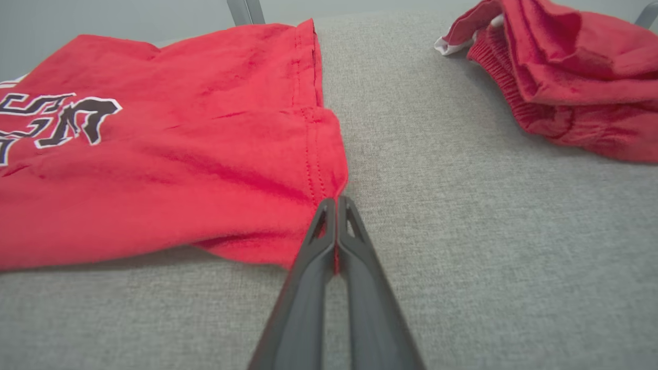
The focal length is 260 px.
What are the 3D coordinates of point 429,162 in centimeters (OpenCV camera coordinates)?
(5.7, -1.3, 14.8)

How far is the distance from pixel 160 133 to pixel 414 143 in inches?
5.96

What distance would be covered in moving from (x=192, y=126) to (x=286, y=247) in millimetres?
94

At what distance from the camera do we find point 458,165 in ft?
0.479

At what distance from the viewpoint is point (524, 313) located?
10.3cm

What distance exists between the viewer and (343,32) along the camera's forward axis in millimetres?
271

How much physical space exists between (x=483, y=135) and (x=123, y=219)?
0.670 feet

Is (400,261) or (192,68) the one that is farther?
(192,68)

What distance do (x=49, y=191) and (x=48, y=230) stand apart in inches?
1.03

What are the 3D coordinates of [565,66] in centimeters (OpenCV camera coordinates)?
(10.9, -5.4, 11.6)

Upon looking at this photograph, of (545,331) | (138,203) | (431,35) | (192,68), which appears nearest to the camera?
(545,331)

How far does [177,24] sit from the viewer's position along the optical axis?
0.609 m

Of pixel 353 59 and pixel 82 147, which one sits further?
pixel 353 59

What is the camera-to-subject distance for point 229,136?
14.7 cm

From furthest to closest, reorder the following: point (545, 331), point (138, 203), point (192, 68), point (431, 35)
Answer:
point (431, 35)
point (192, 68)
point (138, 203)
point (545, 331)

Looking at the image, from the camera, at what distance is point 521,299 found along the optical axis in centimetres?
10.6

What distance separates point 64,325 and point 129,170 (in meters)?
0.080

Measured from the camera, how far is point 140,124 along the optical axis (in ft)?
0.553

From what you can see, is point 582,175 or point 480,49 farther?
point 480,49

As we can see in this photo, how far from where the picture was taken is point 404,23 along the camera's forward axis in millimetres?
275

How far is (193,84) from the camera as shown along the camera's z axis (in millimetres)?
199

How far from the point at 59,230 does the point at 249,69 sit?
162mm

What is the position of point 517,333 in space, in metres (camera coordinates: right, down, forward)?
(0.073, 0.058, 0.099)
